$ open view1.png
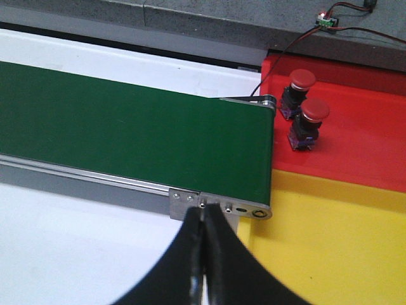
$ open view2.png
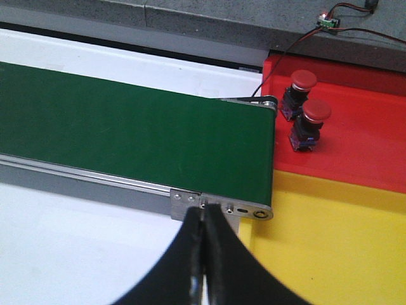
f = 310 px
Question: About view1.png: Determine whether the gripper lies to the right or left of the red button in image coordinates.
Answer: left

